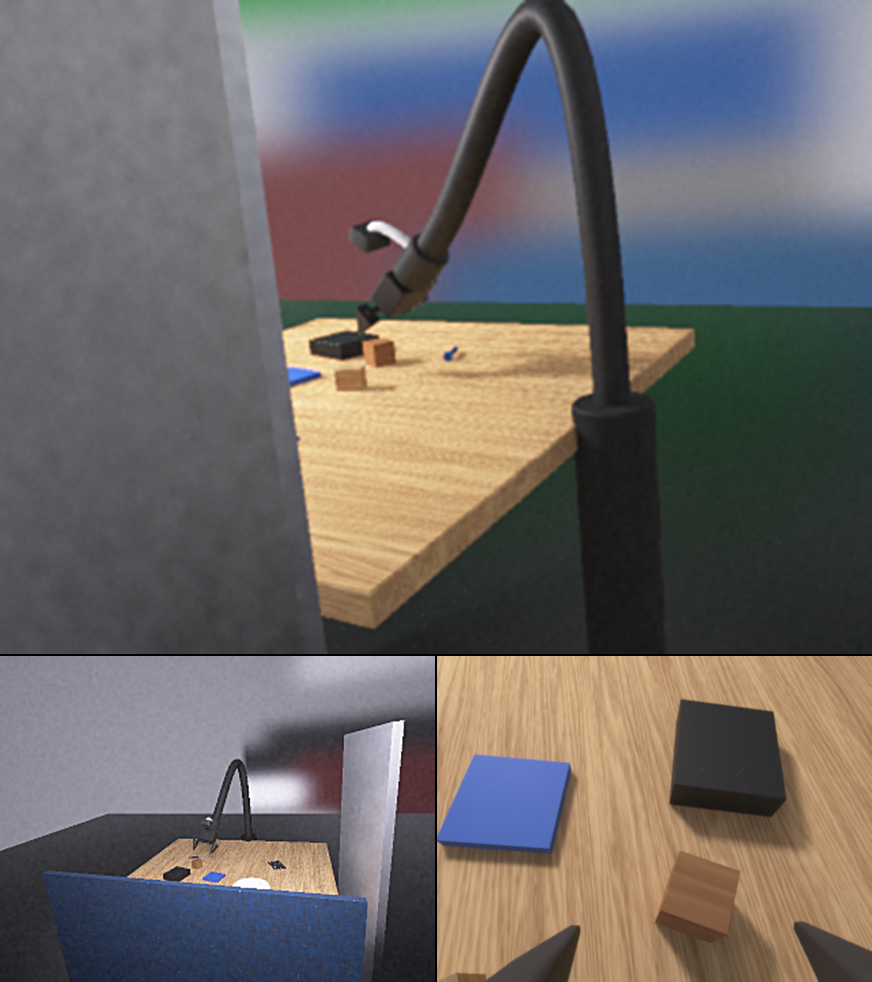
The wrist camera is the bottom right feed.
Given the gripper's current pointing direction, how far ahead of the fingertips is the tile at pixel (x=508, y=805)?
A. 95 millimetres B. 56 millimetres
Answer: A
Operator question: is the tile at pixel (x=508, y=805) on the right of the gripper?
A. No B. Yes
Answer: A
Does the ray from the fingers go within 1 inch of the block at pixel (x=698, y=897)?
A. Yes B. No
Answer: A
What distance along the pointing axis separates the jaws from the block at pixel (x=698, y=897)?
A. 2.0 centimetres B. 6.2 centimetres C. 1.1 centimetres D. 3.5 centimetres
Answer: D
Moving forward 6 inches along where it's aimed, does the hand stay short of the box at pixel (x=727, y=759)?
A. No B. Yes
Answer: A
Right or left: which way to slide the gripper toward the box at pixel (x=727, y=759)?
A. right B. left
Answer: A
